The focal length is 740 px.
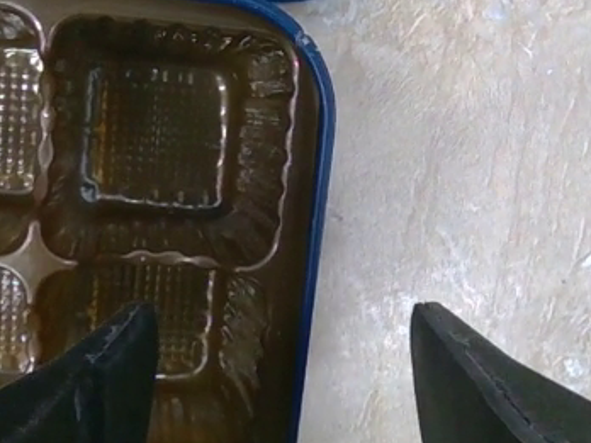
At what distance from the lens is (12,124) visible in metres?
0.17

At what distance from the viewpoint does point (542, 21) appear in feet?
0.62

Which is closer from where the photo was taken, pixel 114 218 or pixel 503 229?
pixel 114 218

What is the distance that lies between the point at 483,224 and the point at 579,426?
114 mm

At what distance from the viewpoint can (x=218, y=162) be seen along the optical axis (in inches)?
7.01

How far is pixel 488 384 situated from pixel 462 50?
0.365 feet

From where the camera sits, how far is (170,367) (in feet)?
0.58

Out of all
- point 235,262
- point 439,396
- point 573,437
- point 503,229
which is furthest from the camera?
point 503,229

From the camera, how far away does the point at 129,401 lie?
122 mm

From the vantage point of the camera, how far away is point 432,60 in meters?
0.19

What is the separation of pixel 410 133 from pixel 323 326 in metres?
0.06

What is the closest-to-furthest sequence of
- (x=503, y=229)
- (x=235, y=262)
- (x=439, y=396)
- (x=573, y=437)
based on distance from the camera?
(x=573, y=437) → (x=439, y=396) → (x=235, y=262) → (x=503, y=229)

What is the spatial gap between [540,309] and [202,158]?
0.327ft

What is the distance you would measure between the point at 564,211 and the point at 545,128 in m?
0.02

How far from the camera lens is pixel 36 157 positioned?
0.17 metres

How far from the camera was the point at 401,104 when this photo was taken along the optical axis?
18.7cm

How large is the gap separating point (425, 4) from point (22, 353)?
0.425 ft

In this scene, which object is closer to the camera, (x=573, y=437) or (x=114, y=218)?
(x=573, y=437)

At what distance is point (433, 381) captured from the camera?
0.412 feet

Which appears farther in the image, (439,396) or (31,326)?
(31,326)

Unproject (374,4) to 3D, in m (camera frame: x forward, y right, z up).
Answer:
(0.183, 0.019, 0.053)

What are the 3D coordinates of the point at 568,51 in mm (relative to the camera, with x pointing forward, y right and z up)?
(191, 70, 44)

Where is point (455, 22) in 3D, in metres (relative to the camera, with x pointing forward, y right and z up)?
(0.186, 0.040, 0.050)
